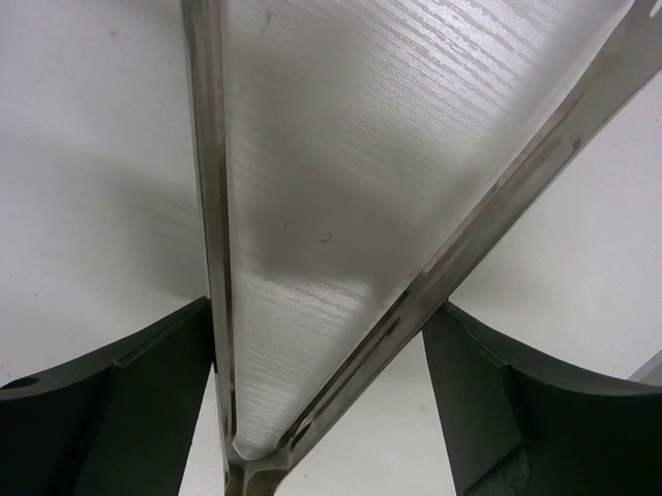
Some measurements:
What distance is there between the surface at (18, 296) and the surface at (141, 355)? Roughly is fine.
Best guess: 0.10 m.
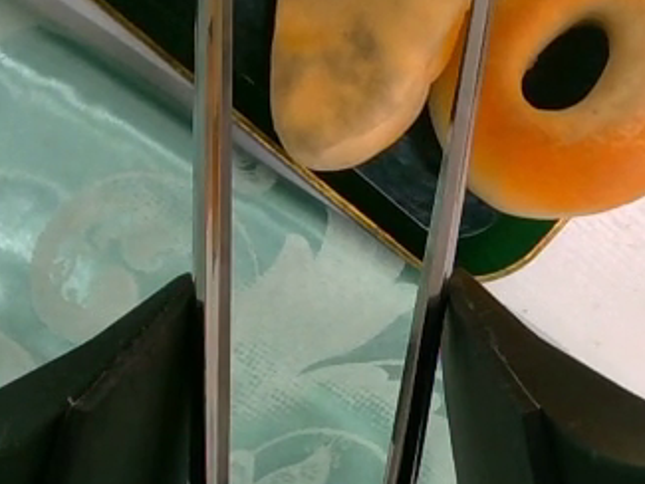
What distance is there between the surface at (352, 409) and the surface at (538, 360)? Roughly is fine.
Best guess: 0.19 m.
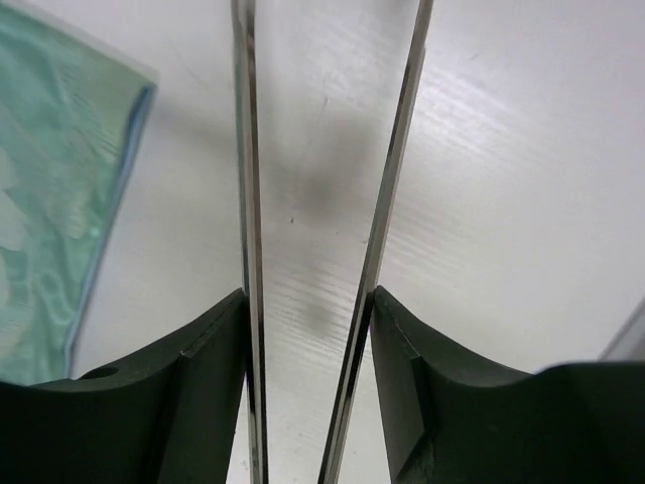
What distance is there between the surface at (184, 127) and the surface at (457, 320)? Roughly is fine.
Best guess: 0.16 m.
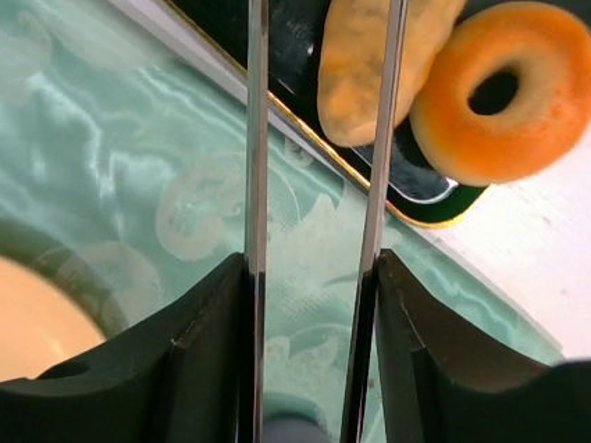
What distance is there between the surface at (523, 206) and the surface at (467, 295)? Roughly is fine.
Best guess: 0.06 m.
